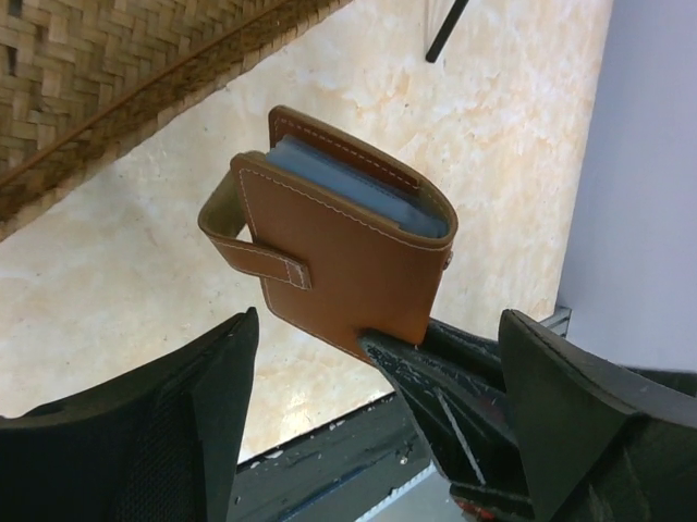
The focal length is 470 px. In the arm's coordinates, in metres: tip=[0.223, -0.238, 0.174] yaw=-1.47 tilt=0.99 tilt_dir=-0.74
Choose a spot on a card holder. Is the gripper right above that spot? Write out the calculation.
Card holder: at (345, 261)
Going straight down, the gripper lands at: (261, 280)
Offset right in the picture ≈ 0.006 m
Offset up in the picture ≈ 0.014 m
Picture right, in the arm's axes = (cos(yaw), sin(yaw)) = (cos(-1.47), sin(-1.47)) = (0.101, -0.995)
Picture up, in the arm's axes = (-sin(yaw), cos(yaw)) = (0.995, 0.101)
Move = offset right × picture right + offset up × picture up = 0.006 × (0.101, -0.995) + 0.014 × (0.995, 0.101) = (0.015, -0.005) m
Goal = tip + move = (0.223, -0.238) + (0.015, -0.005) = (0.238, -0.243) m
Distance to move = √(0.015² + (-0.005)²) = 0.016 m
Lined up (within 0.02 m)? 0.016 < 0.02, so yes
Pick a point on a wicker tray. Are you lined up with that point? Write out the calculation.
Wicker tray: at (51, 81)
Going straight down, the gripper lands at: (261, 280)
Offset right in the picture ≈ -0.035 m
Offset up in the picture ≈ 0.079 m
Picture right, in the arm's axes = (cos(yaw), sin(yaw)) = (cos(-1.47), sin(-1.47)) = (0.101, -0.995)
Picture up, in the arm's axes = (-sin(yaw), cos(yaw)) = (0.995, 0.101)
Move = offset right × picture right + offset up × picture up = -0.035 × (0.101, -0.995) + 0.079 × (0.995, 0.101) = (0.075, 0.043) m
Goal = tip + move = (0.223, -0.238) + (0.075, 0.043) = (0.298, -0.195) m
Distance to move = √(0.075² + 0.043²) = 0.086 m
Lined up (within 0.02 m)? 0.086 ≥ 0.02, so no
